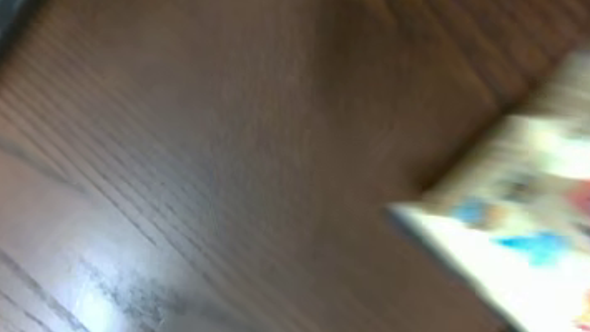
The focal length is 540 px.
Query: please estimate depth for point [206, 98]
Answer in centimetres. Reply in plain English.
Result: Estimated at 30.9 centimeters.
Query: Quick one: depth of point [73, 214] (centimetres)? Reply in plain English.
Result: 30.9 centimeters, roughly.
Query: Compute the depth of point [575, 299] in camera coordinates. Answer in centimetres. Reply in plain English.
Result: 30.5 centimeters from the camera.
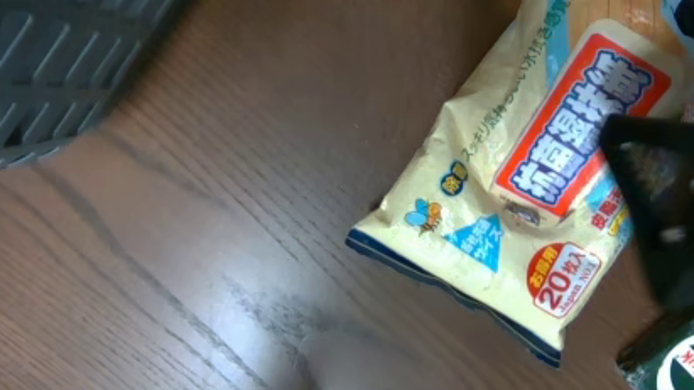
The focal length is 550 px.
Query: please estimate depth for point [66, 341]
Answer in centimetres. Reply in plain English.
Result: Estimated at 34.5 centimeters.
Query: Quick one: depth of point [525, 113] (centimetres)? Reply in plain English.
Result: 26.6 centimeters, roughly.
Query: Compute the depth of point [519, 355] in camera coordinates. Answer in centimetres. Reply in plain English.
Result: 31.7 centimeters from the camera.
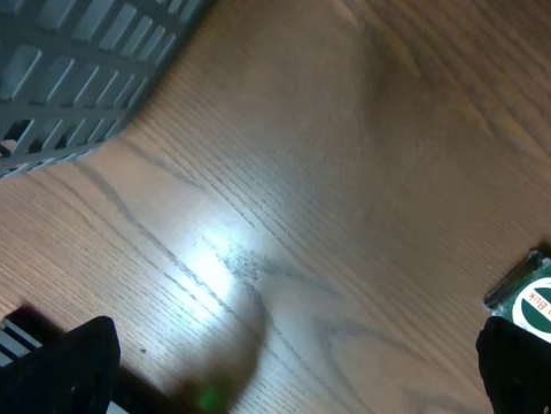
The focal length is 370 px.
Query: please estimate depth for point [419, 240]
Answer in centimetres. Reply in plain English.
Result: Estimated at 31.2 centimeters.
Query: Quick one: depth of point [54, 230] (centimetres)? Reply in plain English.
Result: 35.5 centimeters, roughly.
Query: Compute the depth of point [132, 370] in camera coordinates. Answer in centimetres. Reply in plain English.
Result: 37.4 centimeters from the camera.
